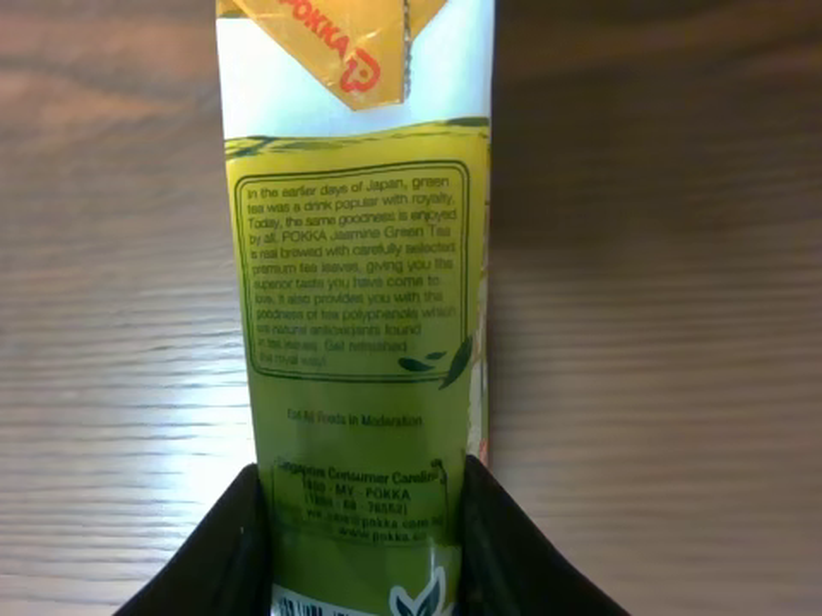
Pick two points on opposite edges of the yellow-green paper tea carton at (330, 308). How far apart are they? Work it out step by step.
Actual size ≈ 3.5 cm
Edges: (242, 308), (485, 308)
Apparent size = 485 − 242 = 243 px
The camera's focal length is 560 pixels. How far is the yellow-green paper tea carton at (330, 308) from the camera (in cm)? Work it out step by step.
Distance = focal length × actual size ÷ apparent size = 560 × 3.5 ÷ 243 = 8.1 cm
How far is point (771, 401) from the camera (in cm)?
15.1
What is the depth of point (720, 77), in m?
0.137
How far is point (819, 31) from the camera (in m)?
0.134
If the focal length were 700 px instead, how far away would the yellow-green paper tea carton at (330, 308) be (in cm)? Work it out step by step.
Distance = focal length × actual size ÷ apparent size = 700 × 3.5 ÷ 243 = 10.1 cm
